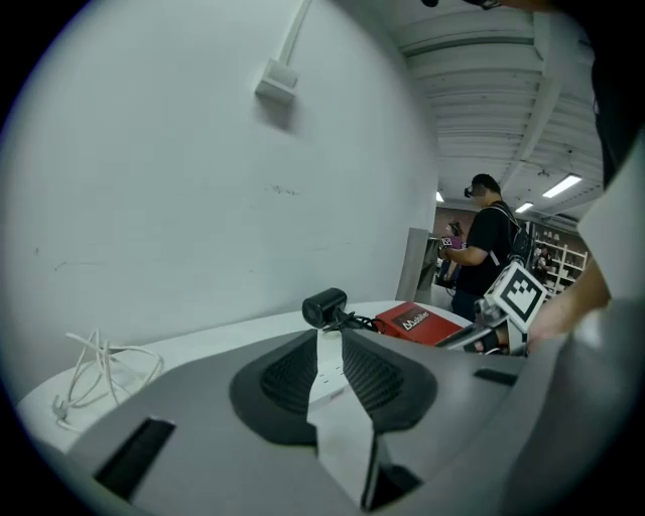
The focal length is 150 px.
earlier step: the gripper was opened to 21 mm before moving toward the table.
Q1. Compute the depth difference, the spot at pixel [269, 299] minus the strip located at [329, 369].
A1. 7 in

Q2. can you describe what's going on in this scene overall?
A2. it's a fisheye view over a white table in an indoor space with a plain pale wall on the left. a red box with dark lettering and some cables are on the table, and someone's arm is near a device with a black and white square marker. farther back, a person in dark clothes with a backpack is standing near shelves and other people.

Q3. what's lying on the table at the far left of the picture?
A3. it's a loosely bundled white cable.

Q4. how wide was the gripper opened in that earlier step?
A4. 21 mm

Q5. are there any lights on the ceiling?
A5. yes, there are bright lights on the ceiling.

